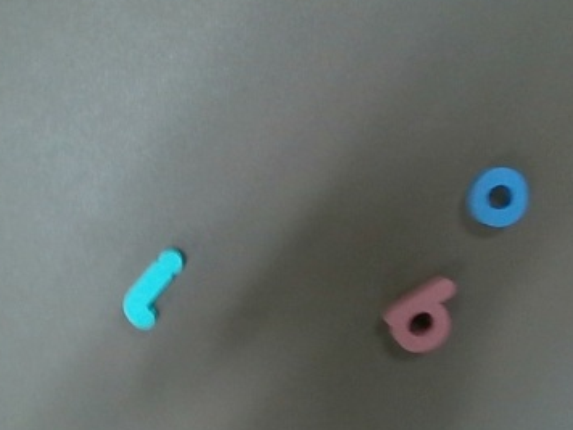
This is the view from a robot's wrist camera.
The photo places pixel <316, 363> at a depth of 26.5 cm.
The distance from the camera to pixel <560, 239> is 27.1 cm.
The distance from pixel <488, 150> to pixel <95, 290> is 17.2 cm.
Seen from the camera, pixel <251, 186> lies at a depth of 25.3 cm.
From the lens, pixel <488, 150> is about 26.3 cm away.
